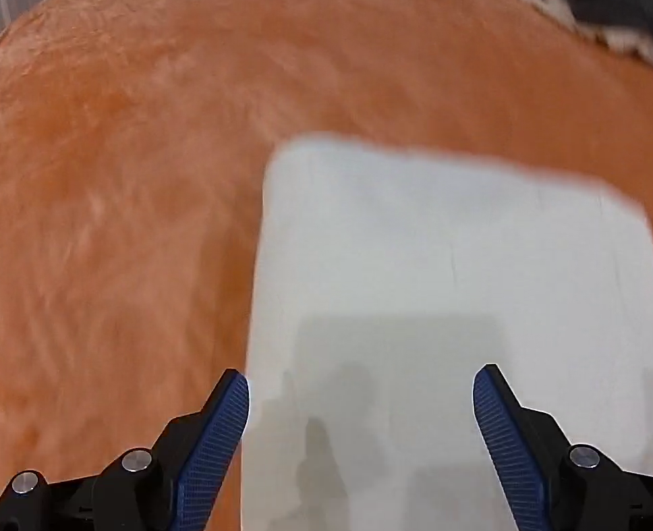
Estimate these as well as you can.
the spot at pixel (186,508) depth estimate ... 68 millimetres
the spot at pixel (365,135) depth estimate ... 404 millimetres
the spot at pixel (183,140) depth estimate ... 369 millimetres
the spot at pixel (549,300) depth estimate ... 196 millimetres
the spot at pixel (172,79) depth estimate ... 423 millimetres
the spot at pixel (204,342) depth estimate ... 263 millimetres
viewer distance to the spot at pixel (256,7) ... 558 millimetres
